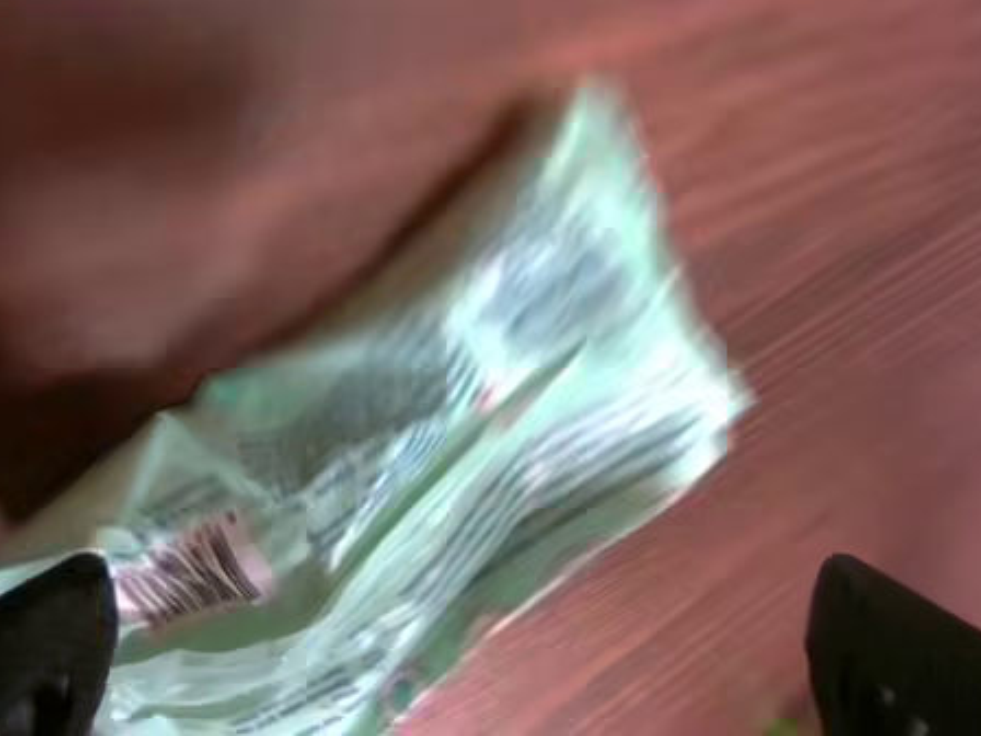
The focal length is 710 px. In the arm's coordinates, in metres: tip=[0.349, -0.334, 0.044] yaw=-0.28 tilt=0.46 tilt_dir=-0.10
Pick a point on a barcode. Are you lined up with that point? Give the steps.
Barcode: at (195, 568)
Where the gripper would land: (343, 451)
Gap right in the picture: about -0.029 m
Gap up in the picture: about -0.017 m
Picture right, in the arm's axes = (cos(yaw), sin(yaw)) = (cos(-0.28), sin(-0.28)) = (0.961, -0.276)
Picture up, in the arm's axes = (-sin(yaw), cos(yaw)) = (0.276, 0.961)
Move = gap right * picture right + gap up * picture up = -0.029 * (0.961, -0.276) + (-0.017) * (0.276, 0.961) = (-0.033, -0.008) m
Goal = tip + move = (0.349, -0.334) + (-0.033, -0.008) = (0.316, -0.342) m
Distance to move = sqrt((-0.033)^2 + (-0.008)^2) = 0.034 m
Lined up (within 0.02 m)? 0.034 >= 0.02, so no
